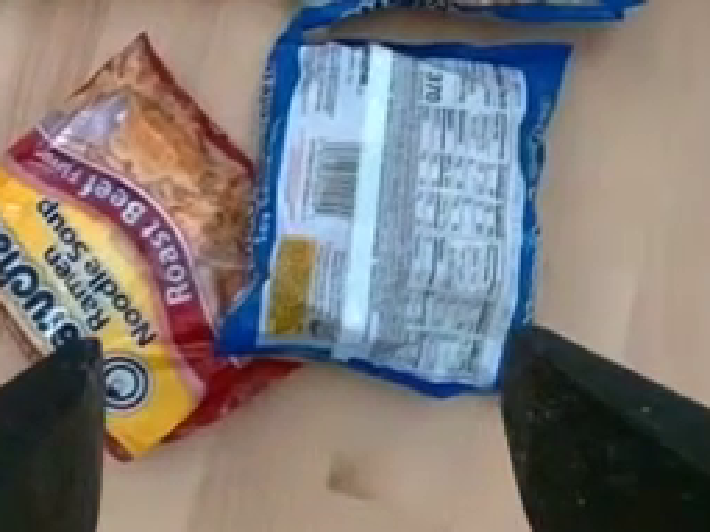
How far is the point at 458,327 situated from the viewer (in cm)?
32.2

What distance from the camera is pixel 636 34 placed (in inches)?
15.02

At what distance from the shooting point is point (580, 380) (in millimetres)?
94

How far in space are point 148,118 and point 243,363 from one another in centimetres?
10.0

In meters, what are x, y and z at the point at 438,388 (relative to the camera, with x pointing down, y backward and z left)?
(0.042, -0.323, -0.027)

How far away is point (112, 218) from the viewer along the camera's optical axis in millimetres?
323

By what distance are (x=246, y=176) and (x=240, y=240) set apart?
1.14 inches

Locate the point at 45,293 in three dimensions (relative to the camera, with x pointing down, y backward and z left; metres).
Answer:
(0.010, -0.320, 0.113)

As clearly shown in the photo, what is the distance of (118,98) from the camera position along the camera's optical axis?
0.34 metres

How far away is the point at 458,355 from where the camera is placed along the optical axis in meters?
0.32

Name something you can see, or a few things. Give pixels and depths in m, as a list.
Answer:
- red-yellow packet (107, 263): 0.320 m
- blue packet (396, 207): 0.326 m

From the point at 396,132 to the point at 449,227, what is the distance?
0.04 m

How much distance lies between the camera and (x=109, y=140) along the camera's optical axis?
13.07 inches

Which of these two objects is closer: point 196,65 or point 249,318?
point 249,318

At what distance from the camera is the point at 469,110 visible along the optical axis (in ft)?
1.11

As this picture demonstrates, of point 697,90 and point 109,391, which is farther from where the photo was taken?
point 697,90

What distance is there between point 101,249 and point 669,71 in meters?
0.23
